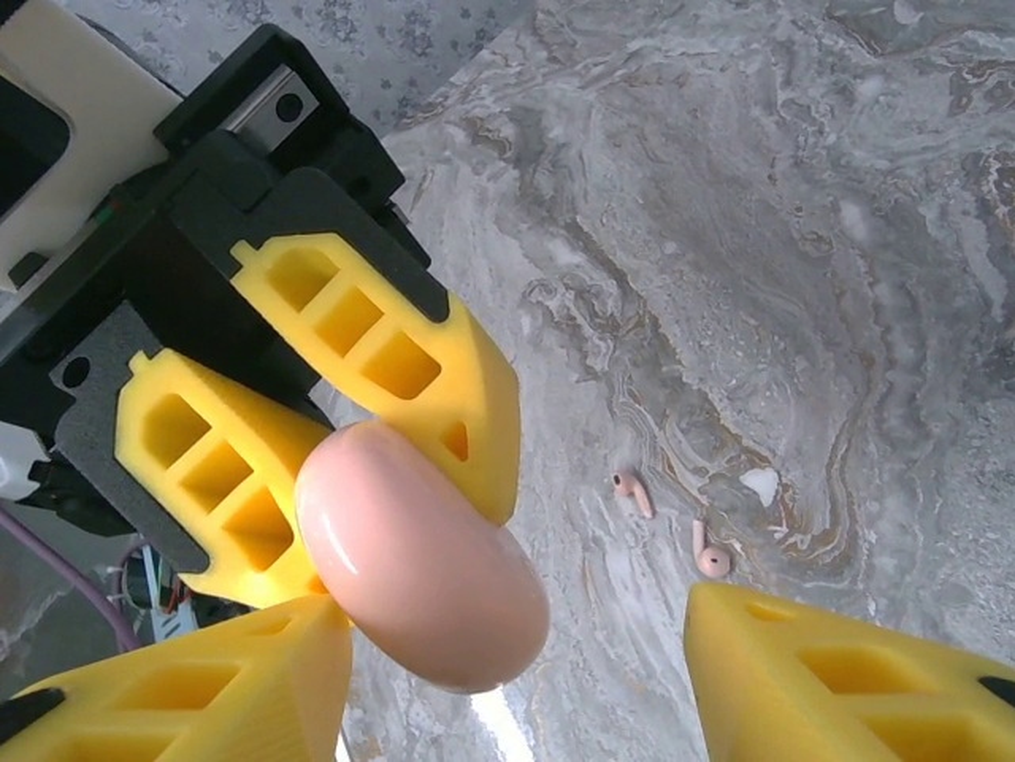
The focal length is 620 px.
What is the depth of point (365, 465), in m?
0.088
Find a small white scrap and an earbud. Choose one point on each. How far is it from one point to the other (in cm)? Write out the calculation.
Small white scrap: at (763, 480), depth ≈ 33.8 cm
Earbud: at (714, 562), depth ≈ 32.9 cm
Offset across the image ≈ 5.2 cm
Depth offset = 33.8 − 32.9 = 0.9 cm
Distance = √(offset across the image² + depth offset²) = √(5.2² + 0.9²) = 5.3 cm
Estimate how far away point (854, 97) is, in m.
0.418
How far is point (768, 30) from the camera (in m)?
0.479
